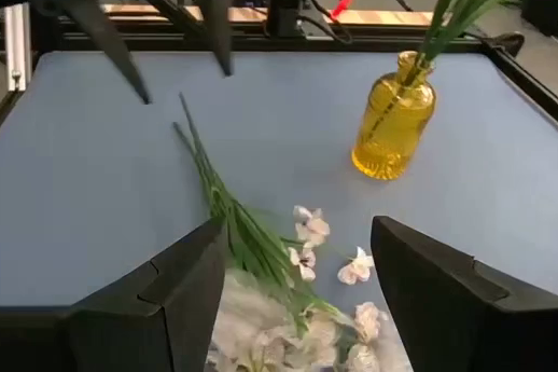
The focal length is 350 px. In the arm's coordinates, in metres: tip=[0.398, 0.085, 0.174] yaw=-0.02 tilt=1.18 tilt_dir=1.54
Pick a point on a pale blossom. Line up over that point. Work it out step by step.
Pale blossom: pixel (354, 273)
Spot straight below the gripper: below the picture
Gap right in the picture ≈ 0.064 m
Gap up in the picture ≈ 0.094 m
Picture right, in the arm's axes = (cos(yaw), sin(yaw)) = (cos(-0.02), sin(-0.02)) = (1.000, -0.020)
Picture up, in the arm's axes = (-sin(yaw), cos(yaw)) = (0.020, 1.000)
Move = gap right × picture right + gap up × picture up = 0.064 × (1.000, -0.020) + 0.094 × (0.020, 1.000) = (0.066, 0.093) m
Goal = tip + move = (0.398, 0.085) + (0.066, 0.093) = (0.464, 0.178) m
Length of the move = √(0.066² + 0.093²) = 0.114 m
Already lined up (within 0.02 m)? 0.114 ≥ 0.02, so no
